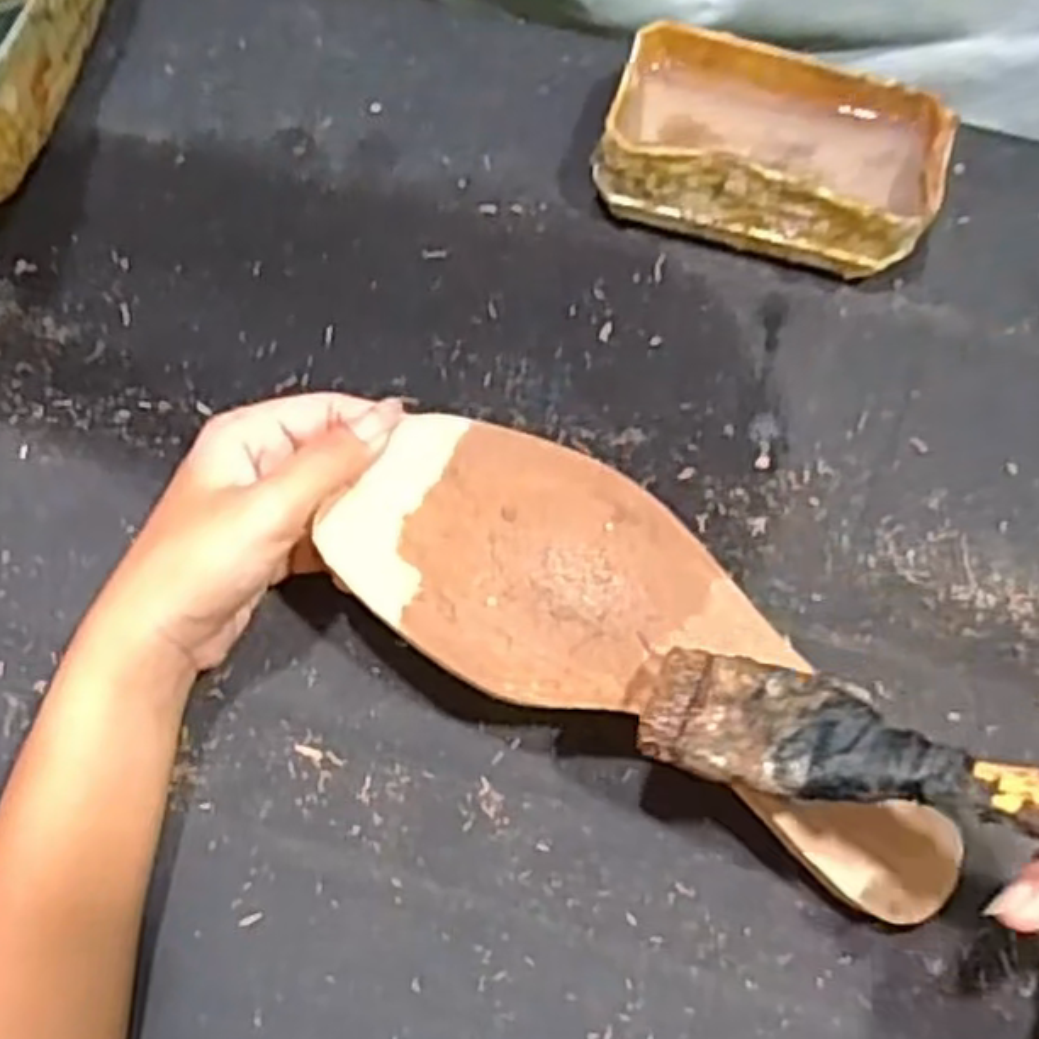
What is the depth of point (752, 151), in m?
0.41
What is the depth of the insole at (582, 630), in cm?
35.9
